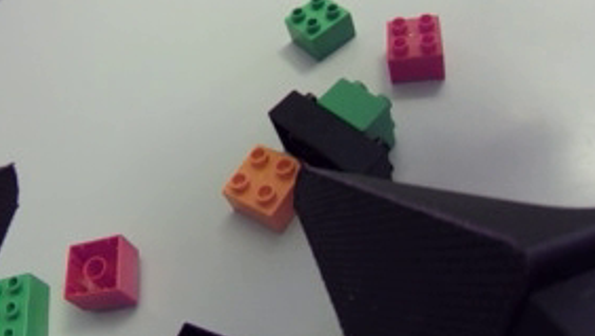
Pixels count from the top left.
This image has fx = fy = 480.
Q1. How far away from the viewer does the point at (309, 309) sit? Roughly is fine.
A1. The point at (309, 309) sits about 21 centimetres away.

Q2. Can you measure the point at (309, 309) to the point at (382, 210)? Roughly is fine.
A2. My estimate is 13 centimetres.

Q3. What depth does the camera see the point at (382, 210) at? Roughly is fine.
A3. That's 9 centimetres.

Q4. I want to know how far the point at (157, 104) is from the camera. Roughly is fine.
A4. Maybe 31 centimetres.

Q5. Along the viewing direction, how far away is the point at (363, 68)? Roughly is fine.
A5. Roughly 28 centimetres from the viewpoint.

